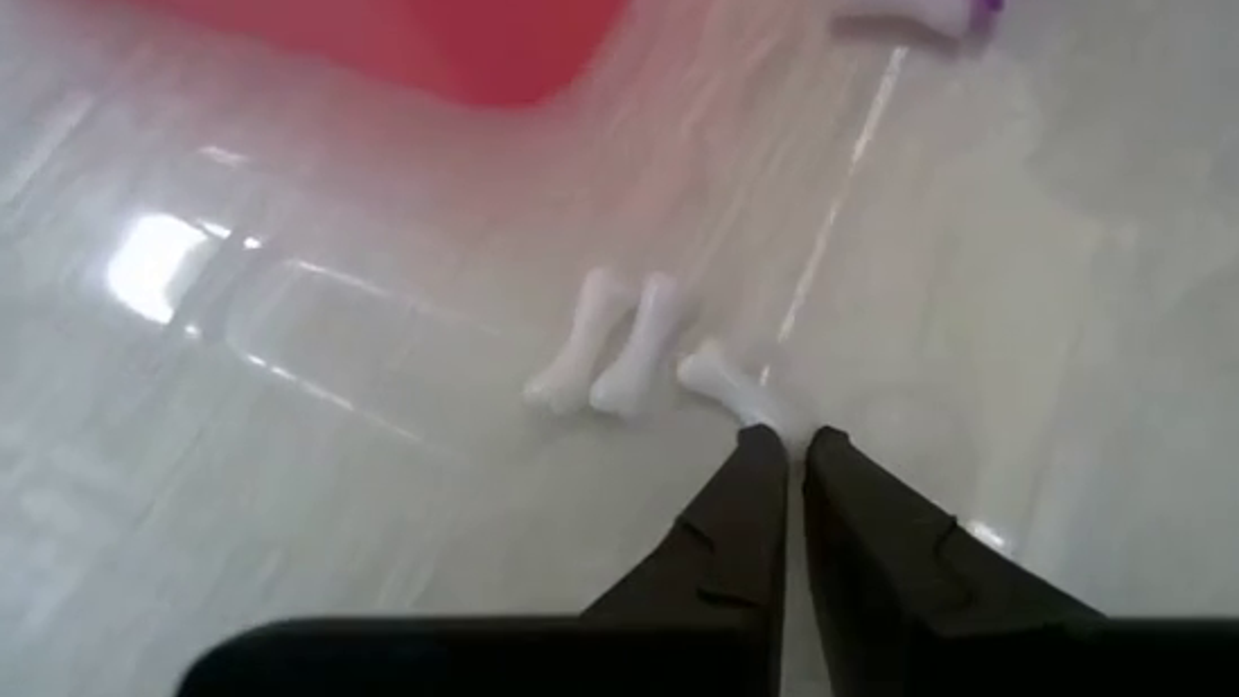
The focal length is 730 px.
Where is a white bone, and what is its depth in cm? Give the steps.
Location: (558, 386)
Opposite edges: (548, 407), (620, 277)
Size in pixels = sqrt((620 - 548)**2 + (407 - 277)**2) = 149 px
Physical size ~ 2.5 cm
Distance from the camera = focal length * physical size / size in pixels = 730 * 2.5 / 149 = 12.2 cm
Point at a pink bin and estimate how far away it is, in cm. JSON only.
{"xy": [463, 10], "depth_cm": 11.5}
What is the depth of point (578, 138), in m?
0.136
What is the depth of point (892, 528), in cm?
7.4
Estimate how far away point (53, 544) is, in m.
0.118
